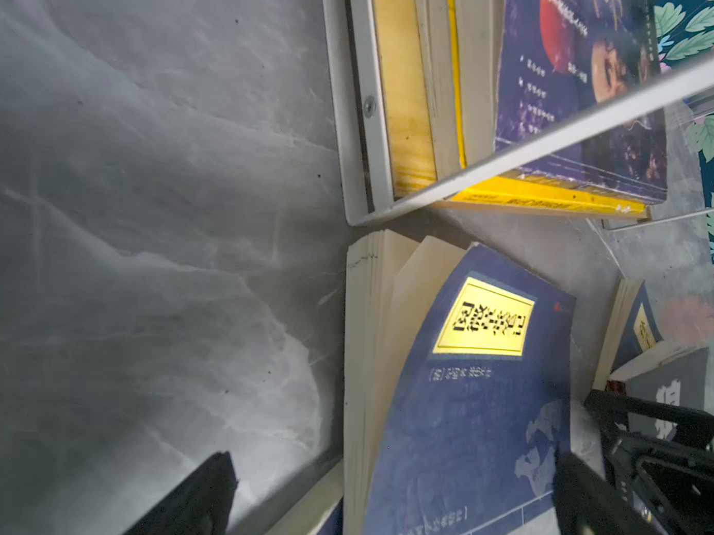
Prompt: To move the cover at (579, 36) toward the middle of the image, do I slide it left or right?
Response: left

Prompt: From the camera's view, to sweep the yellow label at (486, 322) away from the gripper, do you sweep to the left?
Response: no

